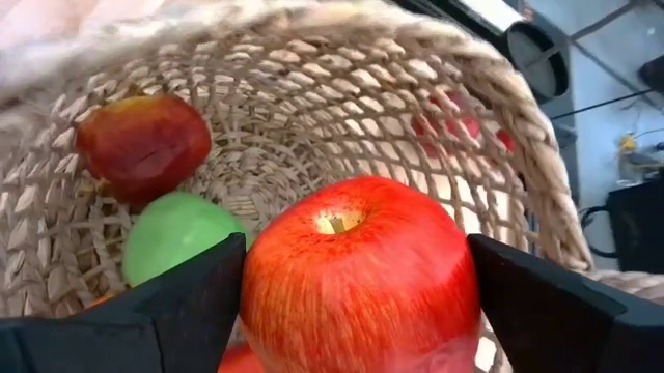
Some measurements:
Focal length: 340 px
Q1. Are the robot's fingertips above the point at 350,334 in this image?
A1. yes

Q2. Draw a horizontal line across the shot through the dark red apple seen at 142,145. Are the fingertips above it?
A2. no

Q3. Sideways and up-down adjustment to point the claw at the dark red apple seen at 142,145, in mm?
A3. left: 137 millimeters, then up: 4 millimeters

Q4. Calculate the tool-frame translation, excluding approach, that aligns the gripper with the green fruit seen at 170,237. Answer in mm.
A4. left: 109 millimeters, then down: 46 millimeters

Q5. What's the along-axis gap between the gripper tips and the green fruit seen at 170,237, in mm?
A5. approximately 88 millimeters

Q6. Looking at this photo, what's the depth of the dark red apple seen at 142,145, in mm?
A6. approximately 226 millimeters

